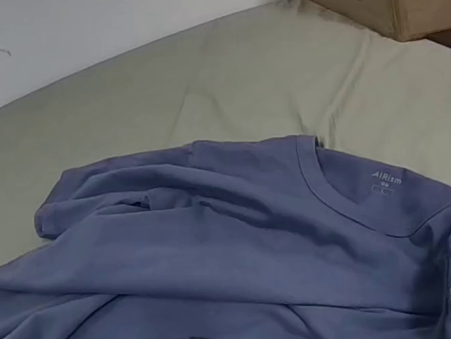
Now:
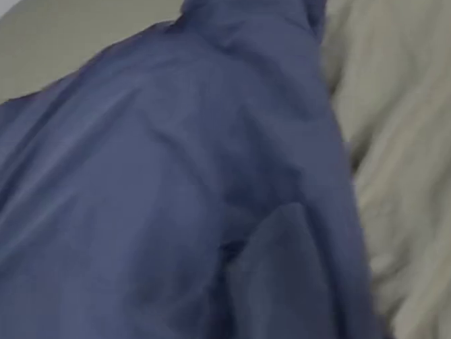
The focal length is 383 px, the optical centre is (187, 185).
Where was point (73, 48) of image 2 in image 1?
[44, 159]
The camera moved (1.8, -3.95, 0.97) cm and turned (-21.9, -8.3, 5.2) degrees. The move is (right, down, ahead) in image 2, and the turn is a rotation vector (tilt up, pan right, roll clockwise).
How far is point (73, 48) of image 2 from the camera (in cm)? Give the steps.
Match in image 1: (44, 159)
Lens distortion: too large to triangulate
Estimated depth ≈ 59.5 cm
